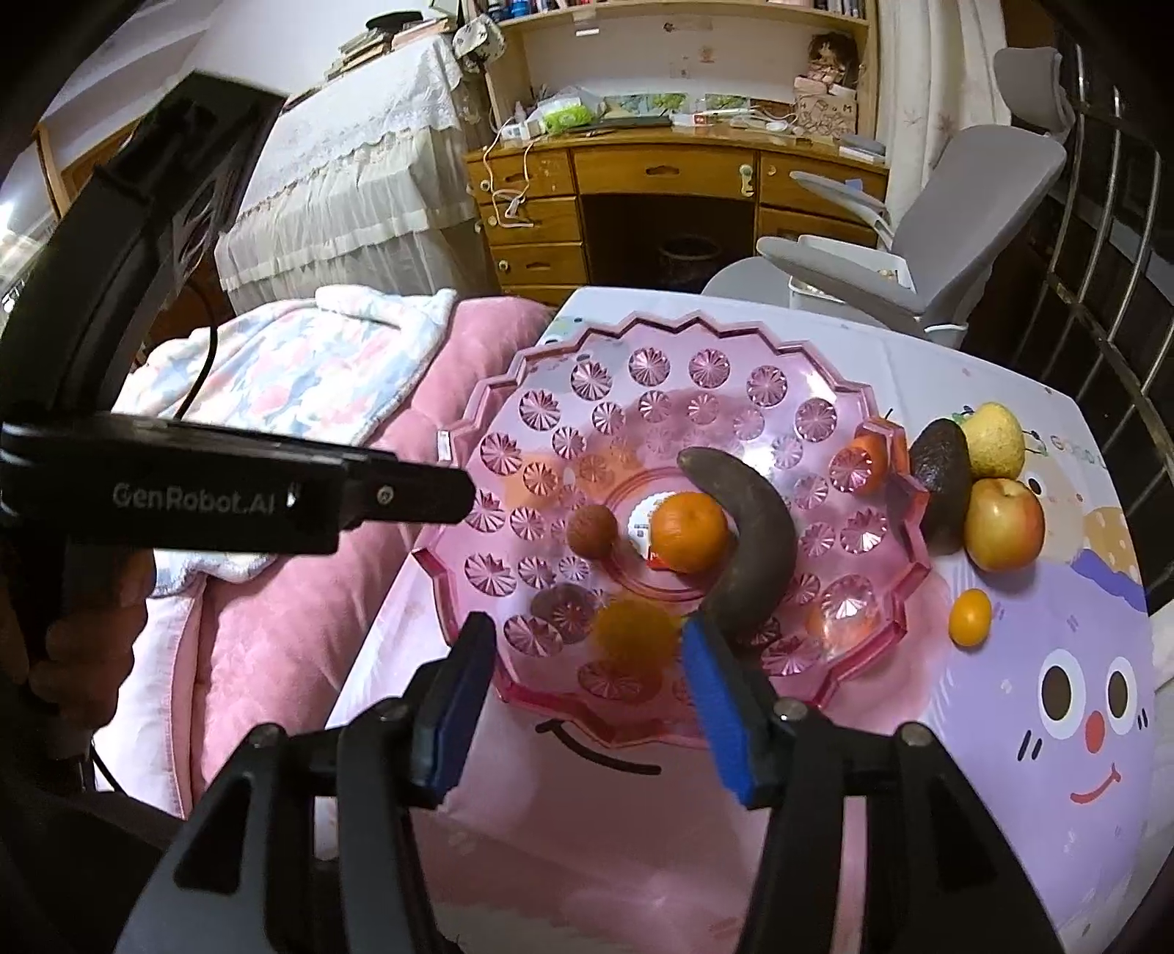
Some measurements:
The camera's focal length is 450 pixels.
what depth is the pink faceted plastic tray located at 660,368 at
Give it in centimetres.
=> around 31.0 centimetres
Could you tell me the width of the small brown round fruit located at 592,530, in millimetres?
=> around 31 millimetres
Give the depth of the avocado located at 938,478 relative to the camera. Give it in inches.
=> around 8.4 inches
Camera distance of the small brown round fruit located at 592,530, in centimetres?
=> around 26.1 centimetres
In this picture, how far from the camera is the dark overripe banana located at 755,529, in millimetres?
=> around 231 millimetres
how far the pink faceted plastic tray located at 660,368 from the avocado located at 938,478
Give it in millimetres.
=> around 206 millimetres
